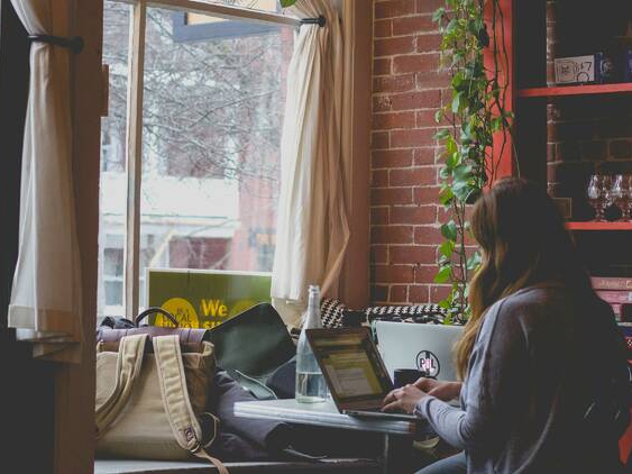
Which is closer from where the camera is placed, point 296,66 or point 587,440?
point 587,440

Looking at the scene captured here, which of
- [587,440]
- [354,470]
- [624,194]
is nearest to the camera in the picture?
[587,440]

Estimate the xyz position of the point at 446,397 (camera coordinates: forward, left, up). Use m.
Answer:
(2.77, -0.33, -0.41)

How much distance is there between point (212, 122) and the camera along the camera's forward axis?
4.60m

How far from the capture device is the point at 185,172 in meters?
4.53

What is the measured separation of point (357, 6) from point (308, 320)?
2238mm

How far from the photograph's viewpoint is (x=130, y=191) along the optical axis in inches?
170

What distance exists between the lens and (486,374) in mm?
2371

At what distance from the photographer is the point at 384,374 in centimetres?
283

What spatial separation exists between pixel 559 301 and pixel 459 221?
214cm

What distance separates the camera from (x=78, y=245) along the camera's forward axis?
279cm

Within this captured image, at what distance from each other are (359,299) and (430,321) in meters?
0.64

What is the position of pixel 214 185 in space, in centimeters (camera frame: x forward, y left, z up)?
(461, 43, 22)

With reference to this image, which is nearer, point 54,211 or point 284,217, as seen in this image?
point 54,211

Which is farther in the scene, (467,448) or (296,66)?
(296,66)

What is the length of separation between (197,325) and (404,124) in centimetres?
129

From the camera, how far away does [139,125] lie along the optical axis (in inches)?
170

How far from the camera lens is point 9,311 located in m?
2.70

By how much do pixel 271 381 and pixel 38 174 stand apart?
4.37 feet

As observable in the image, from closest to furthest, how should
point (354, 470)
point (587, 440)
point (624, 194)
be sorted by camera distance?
point (587, 440) → point (354, 470) → point (624, 194)

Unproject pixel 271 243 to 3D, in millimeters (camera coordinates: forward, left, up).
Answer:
(4762, 199, -27)

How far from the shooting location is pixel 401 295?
4751mm

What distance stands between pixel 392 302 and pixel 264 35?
4.30 ft
